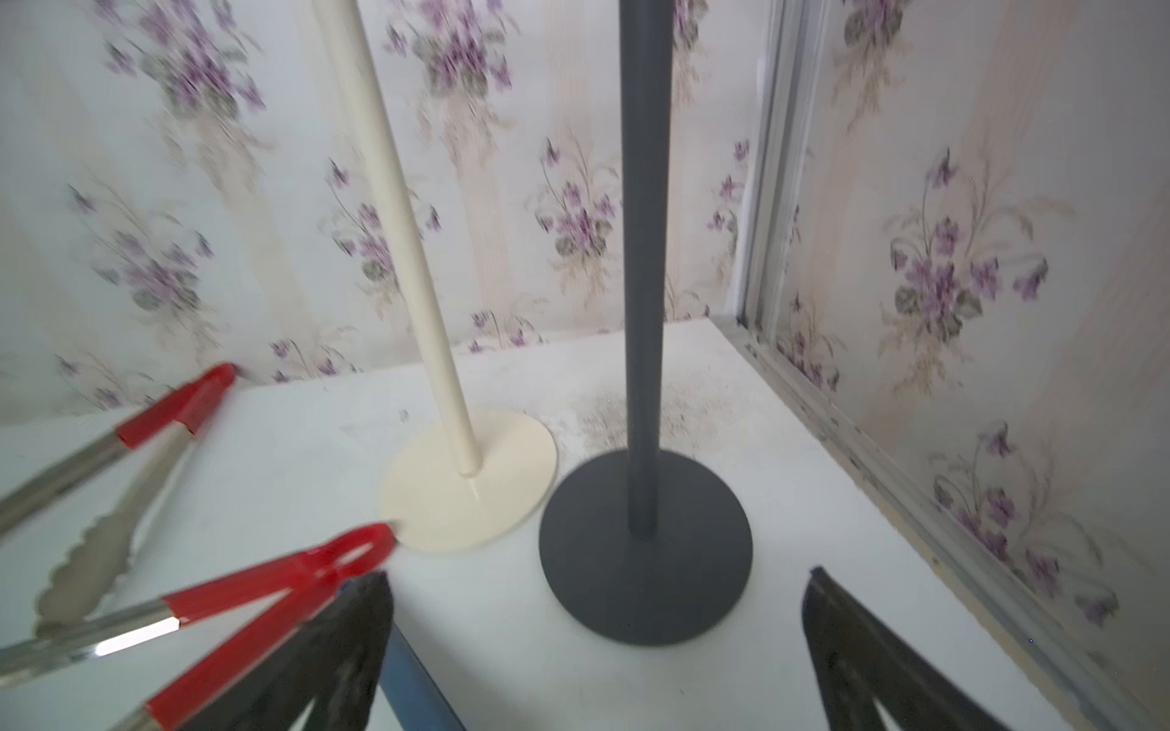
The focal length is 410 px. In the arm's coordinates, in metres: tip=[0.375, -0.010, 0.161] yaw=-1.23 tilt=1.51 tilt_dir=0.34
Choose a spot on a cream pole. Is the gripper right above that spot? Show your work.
Cream pole: at (440, 369)
Going straight down, the gripper lands: below the image
Gap right in the image ≈ -0.108 m
Gap up in the image ≈ 0.186 m
Image right, in the arm's axes = (cos(yaw), sin(yaw)) = (cos(-1.23), sin(-1.23)) = (0.334, -0.942)
Image up, in the arm's axes = (-sin(yaw), cos(yaw)) = (0.942, 0.334)
Move = gap right × image right + gap up × image up = -0.108 × (0.334, -0.942) + 0.186 × (0.942, 0.334) = (0.139, 0.164) m
Target = tip + move = (0.375, -0.010) + (0.139, 0.164) = (0.514, 0.154) m
Distance to move = √(0.139² + 0.164²) = 0.215 m
Lined up (within 0.02 m)? 0.215 ≥ 0.02, so no
